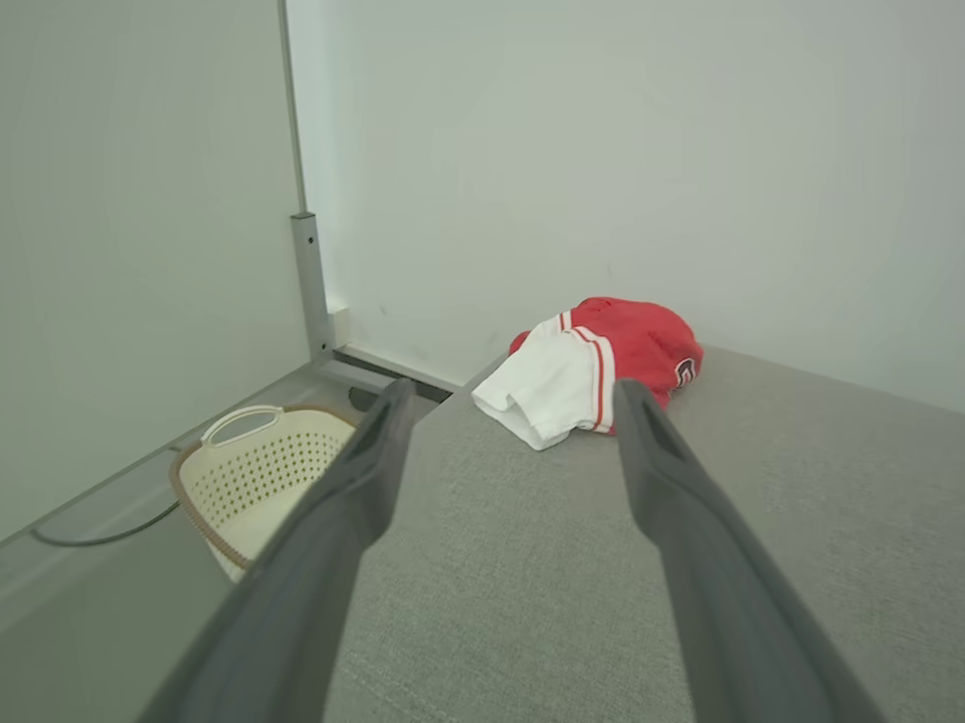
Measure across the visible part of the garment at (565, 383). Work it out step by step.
Actual size: about 18.7 cm
Edges: (496, 419), (685, 322)
Apparent size = sqrt((685 - 496)^2 + (419 - 322)^2) = 212 px
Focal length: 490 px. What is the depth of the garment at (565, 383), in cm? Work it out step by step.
Distance = focal length * actual size / apparent size = 490 * 18.7 / 212 = 43.2 cm
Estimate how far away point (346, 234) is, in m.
0.979
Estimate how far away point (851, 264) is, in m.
0.616
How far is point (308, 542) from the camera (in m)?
0.070
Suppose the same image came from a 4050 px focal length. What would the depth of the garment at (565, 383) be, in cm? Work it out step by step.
Distance = focal length * actual size / apparent size = 4050 * 18.7 / 212 = 357.2 cm
